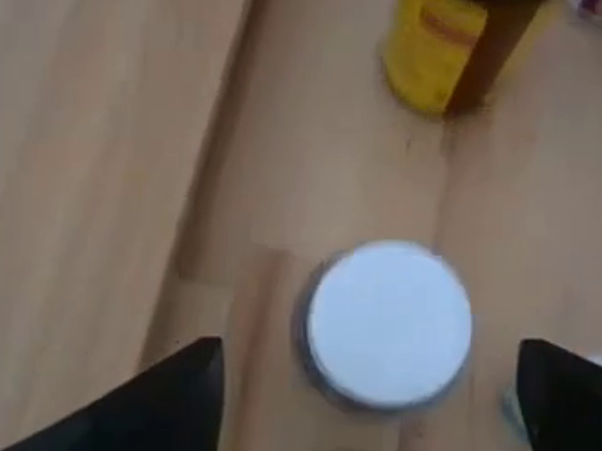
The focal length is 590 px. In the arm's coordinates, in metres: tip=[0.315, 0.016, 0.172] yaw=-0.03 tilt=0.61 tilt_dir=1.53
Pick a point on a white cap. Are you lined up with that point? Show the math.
White cap: at (387, 320)
Spot straight below the gripper: (363, 391)
Offset right in the image ≈ 0.007 m
Offset up in the image ≈ 0.021 m
Image right, in the arm's axes = (cos(yaw), sin(yaw)) = (cos(-0.03), sin(-0.03)) = (1.000, -0.030)
Image up, in the arm's axes = (-sin(yaw), cos(yaw)) = (0.030, 1.000)
Move = offset right × image right + offset up × image up = 0.007 × (1.000, -0.030) + 0.021 × (0.030, 1.000) = (0.008, 0.021) m
New position = tip + move = (0.315, 0.016) + (0.008, 0.021) = (0.323, 0.037) m
Length of the move = √(0.008² + 0.021²) = 0.022 m
Lined up (within 0.02 m)? 0.022 ≥ 0.02, so no
